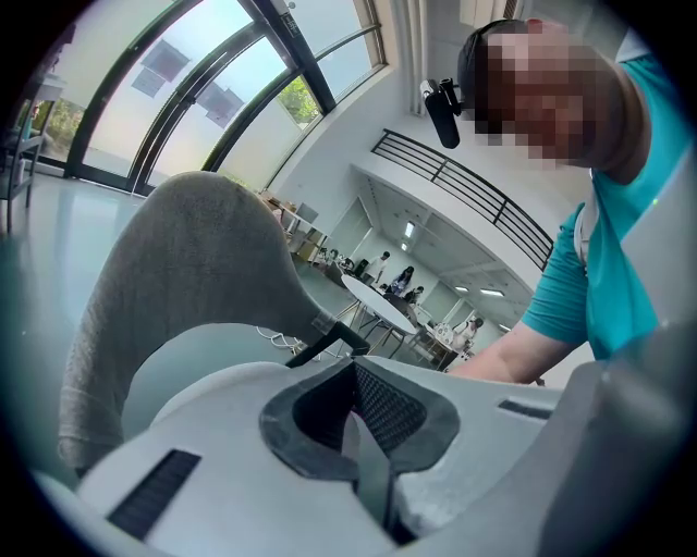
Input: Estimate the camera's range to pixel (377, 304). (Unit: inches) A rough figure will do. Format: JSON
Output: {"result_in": 31}
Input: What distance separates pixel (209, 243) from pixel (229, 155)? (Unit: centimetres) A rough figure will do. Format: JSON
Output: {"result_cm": 243}
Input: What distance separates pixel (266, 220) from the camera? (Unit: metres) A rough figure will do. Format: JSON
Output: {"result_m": 0.29}
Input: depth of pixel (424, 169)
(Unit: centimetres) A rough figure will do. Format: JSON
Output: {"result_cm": 285}
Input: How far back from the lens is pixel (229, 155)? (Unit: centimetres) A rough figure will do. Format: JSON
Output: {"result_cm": 155}
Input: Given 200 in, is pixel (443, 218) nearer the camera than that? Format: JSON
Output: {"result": true}
